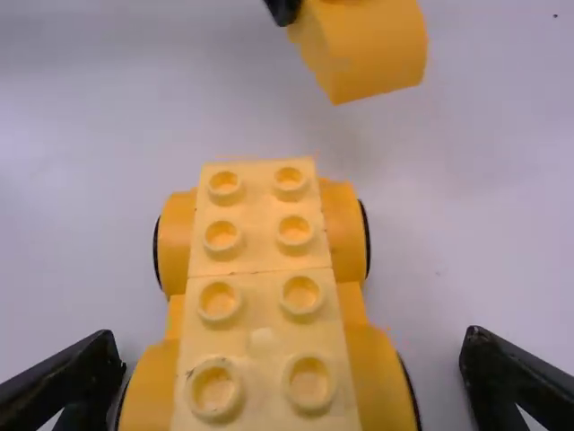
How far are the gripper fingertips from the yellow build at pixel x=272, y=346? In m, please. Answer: 0.030
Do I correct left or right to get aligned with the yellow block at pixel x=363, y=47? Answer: right
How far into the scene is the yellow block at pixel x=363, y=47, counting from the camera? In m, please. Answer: 0.102
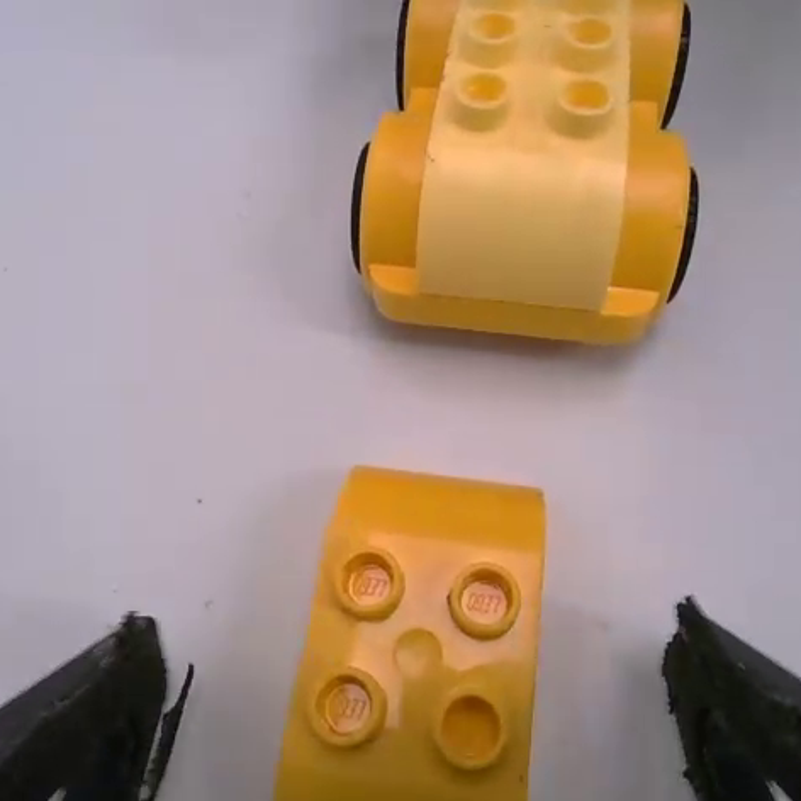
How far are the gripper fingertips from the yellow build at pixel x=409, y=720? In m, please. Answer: 0.013
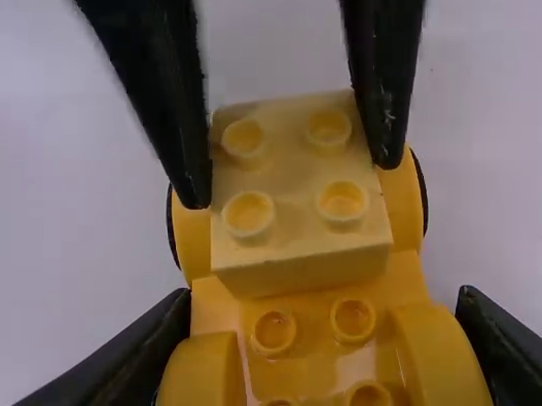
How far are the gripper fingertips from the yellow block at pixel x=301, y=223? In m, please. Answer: 0.032
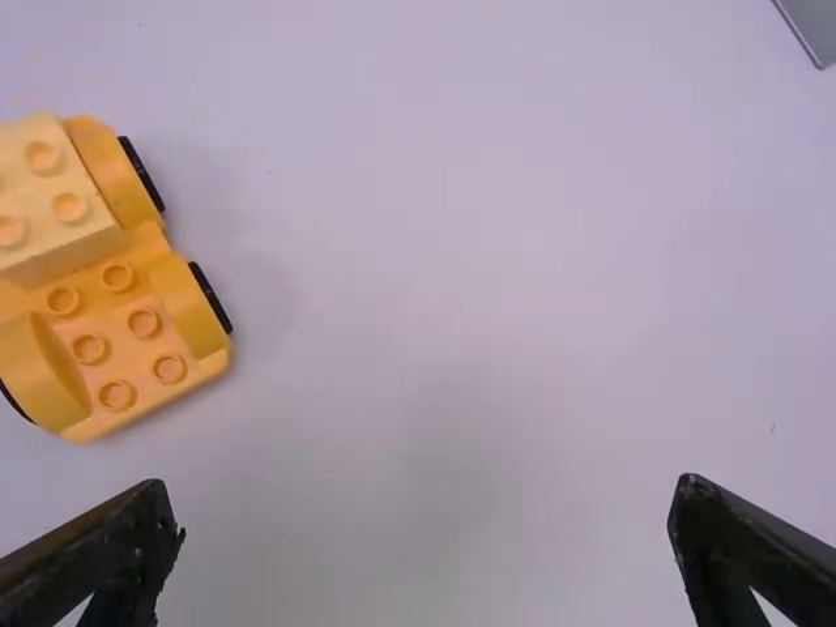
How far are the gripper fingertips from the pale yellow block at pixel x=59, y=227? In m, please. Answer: 0.122
